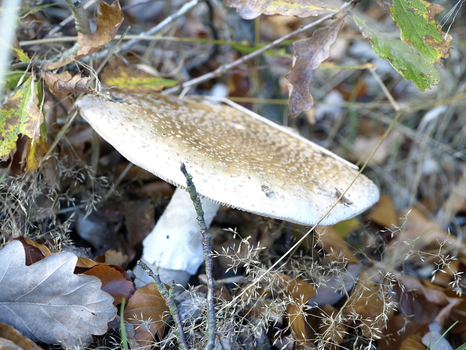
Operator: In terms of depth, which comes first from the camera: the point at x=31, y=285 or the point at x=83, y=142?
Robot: the point at x=31, y=285
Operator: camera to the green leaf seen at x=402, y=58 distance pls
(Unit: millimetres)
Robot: 215 mm
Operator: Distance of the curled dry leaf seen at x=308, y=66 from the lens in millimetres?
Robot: 236 mm
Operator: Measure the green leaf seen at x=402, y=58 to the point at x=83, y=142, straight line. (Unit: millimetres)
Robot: 179 mm
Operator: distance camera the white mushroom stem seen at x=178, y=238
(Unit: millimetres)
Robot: 255 mm
